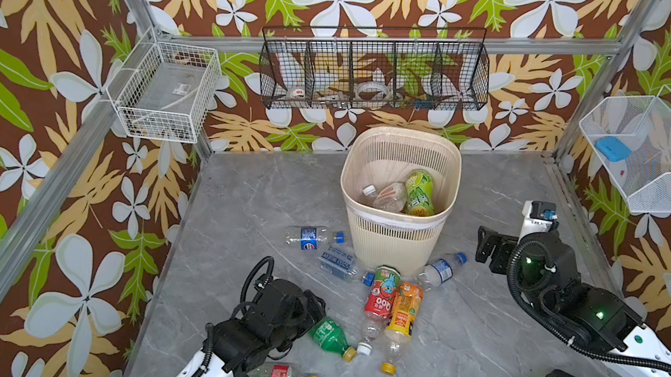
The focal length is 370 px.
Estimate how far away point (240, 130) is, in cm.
119.2
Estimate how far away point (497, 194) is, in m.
1.12
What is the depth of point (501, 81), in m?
1.04
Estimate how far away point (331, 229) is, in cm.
103.9
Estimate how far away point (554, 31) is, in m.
0.93
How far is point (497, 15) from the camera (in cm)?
89.8
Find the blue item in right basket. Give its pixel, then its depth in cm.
(611, 146), 87.7 cm
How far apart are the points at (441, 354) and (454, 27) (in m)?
0.79
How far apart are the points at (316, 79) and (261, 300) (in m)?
0.63
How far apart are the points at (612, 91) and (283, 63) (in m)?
0.90
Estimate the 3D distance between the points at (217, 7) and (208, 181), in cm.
51.5
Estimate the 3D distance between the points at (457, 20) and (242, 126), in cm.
70.9
